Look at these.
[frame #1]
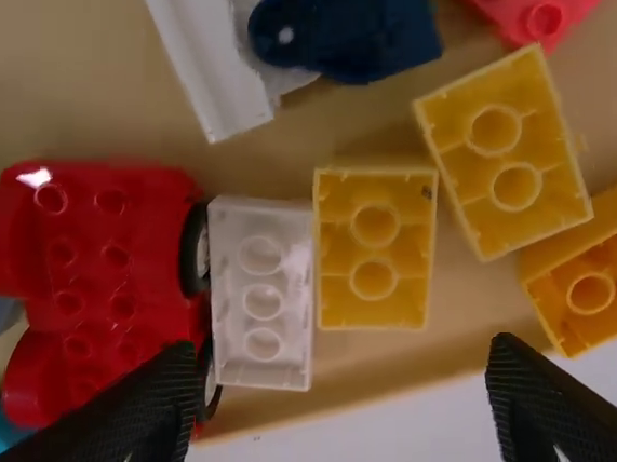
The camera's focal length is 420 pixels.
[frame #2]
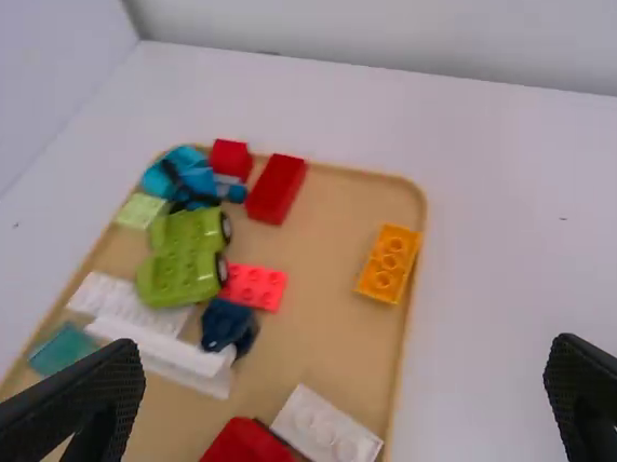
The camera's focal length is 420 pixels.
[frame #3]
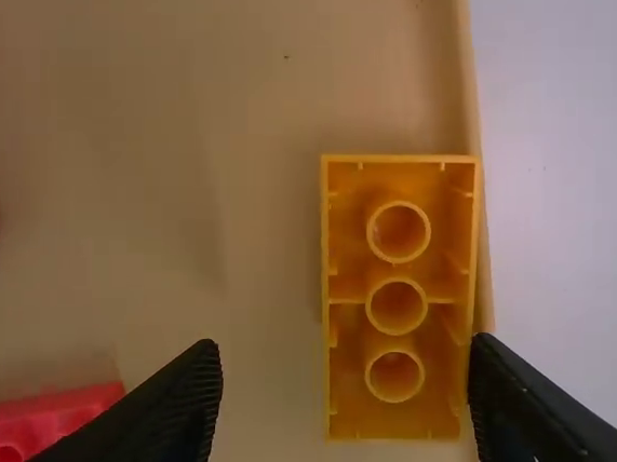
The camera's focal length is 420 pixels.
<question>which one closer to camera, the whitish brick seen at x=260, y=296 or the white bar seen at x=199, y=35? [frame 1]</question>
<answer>the white bar</answer>
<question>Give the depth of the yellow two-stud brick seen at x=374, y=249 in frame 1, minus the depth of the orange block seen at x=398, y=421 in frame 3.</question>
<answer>2.3 cm</answer>
